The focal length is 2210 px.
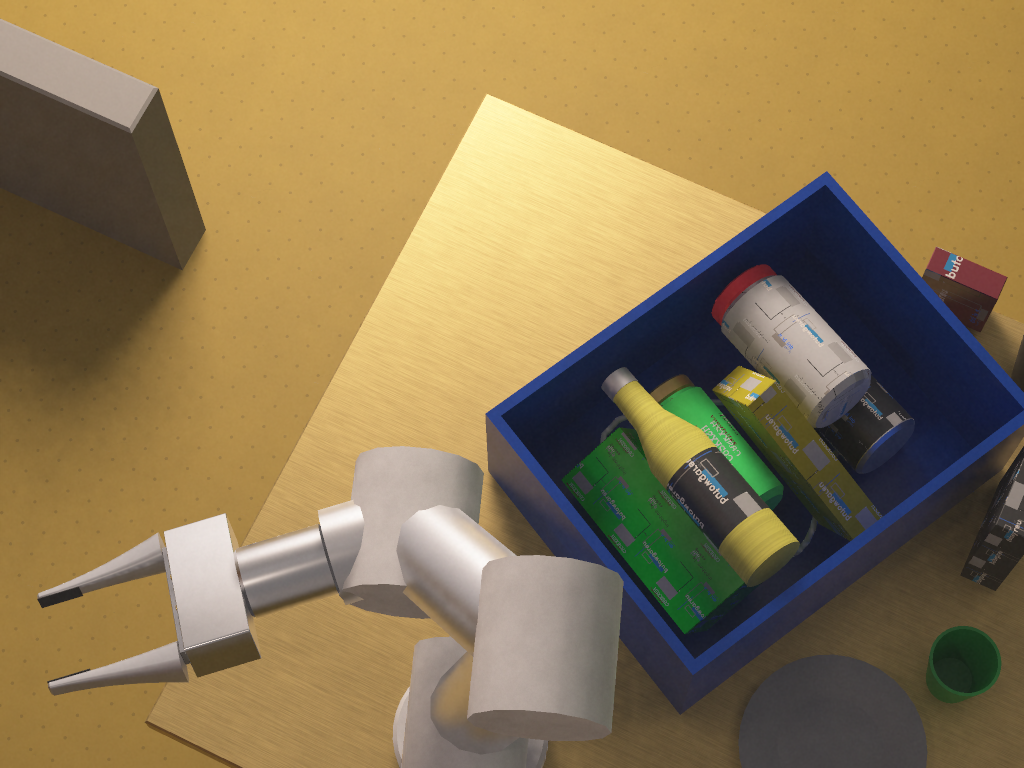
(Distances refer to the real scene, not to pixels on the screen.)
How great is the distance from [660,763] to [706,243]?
0.530m

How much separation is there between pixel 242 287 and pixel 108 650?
1.671 feet

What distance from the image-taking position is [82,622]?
108.63 inches

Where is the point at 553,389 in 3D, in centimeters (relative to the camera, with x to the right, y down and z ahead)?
(3.8, 0.5, 203.1)

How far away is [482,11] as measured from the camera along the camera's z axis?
10.015ft

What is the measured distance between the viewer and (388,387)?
2181 millimetres

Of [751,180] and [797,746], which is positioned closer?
[797,746]

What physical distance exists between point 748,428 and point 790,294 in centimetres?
13.1

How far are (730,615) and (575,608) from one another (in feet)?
1.566

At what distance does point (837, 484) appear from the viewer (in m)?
2.026

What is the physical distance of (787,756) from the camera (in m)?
2.049

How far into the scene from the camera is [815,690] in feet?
6.782

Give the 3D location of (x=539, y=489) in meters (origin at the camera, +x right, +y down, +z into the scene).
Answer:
(0.025, 0.095, 1.989)

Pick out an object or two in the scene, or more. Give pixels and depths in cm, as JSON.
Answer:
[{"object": "bottle", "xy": [705, 484], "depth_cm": 196.0}, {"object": "cup", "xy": [962, 664], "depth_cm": 207.8}]

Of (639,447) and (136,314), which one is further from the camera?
(136,314)

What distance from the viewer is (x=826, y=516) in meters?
2.066

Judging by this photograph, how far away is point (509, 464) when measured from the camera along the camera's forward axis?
2.038m
